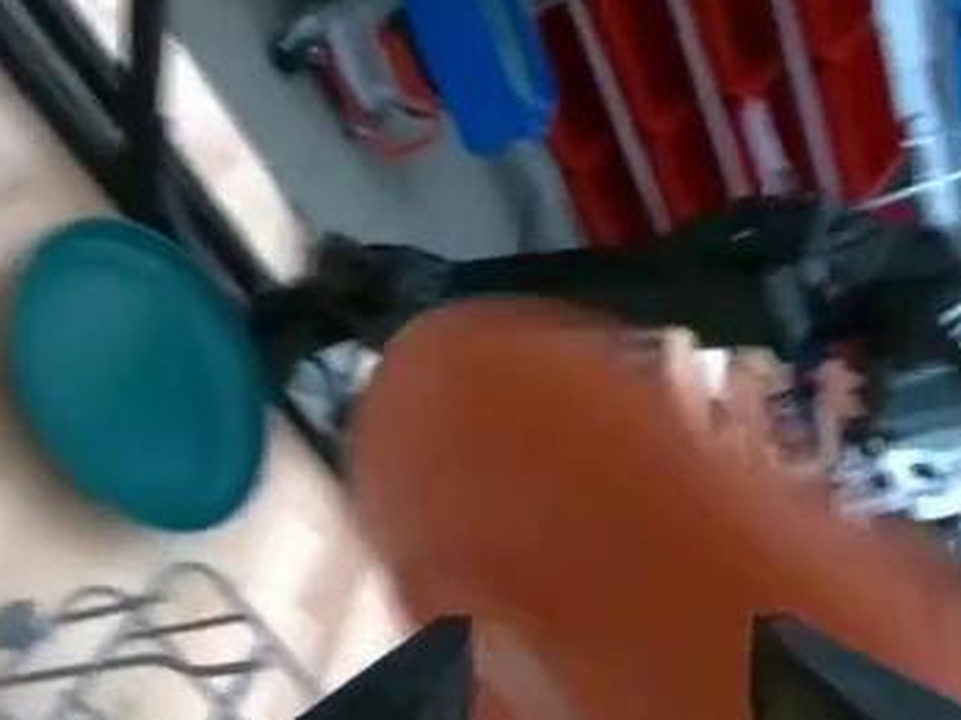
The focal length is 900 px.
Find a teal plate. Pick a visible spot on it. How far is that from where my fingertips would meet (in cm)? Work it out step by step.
Where the fingertips would meet: pixel (607, 644), depth: about 10.9 cm
Teal plate: pixel (133, 357), depth: about 54.7 cm
Forward = object depth - fingertip depth = 54.7 - 10.9 = 43.8 cm
Right of the fingertips: about -24.8 cm
Down from the fingertips: about -10.2 cm
Distance = sqrt(forward^2 + right^2 + down^2) = sqrt(43.8^2 + (-24.8)^2 + (-10.2)^2) = 51.4 cm
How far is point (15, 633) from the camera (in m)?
0.44
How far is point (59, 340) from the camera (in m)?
0.50
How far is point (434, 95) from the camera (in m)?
2.52
